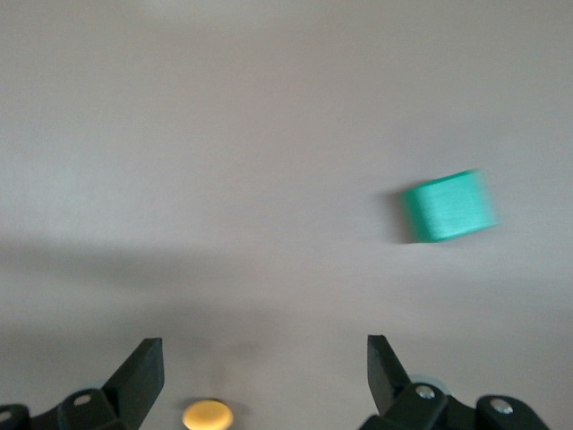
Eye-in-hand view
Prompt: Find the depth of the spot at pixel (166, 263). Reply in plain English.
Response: Approximately 0.325 metres.

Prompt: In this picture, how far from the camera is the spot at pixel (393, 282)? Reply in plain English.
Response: Looks like 0.323 metres.

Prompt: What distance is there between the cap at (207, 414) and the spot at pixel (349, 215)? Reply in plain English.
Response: About 0.219 metres apart.

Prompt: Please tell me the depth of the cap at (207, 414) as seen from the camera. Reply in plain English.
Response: The cap at (207, 414) sits about 0.302 metres away.

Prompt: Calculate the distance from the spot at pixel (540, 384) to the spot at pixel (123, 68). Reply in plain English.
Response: My estimate is 0.497 metres.

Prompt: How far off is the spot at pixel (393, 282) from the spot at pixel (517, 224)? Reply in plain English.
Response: Roughly 0.132 metres.

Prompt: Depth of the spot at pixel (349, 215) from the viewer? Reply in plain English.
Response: Depth: 0.327 metres.

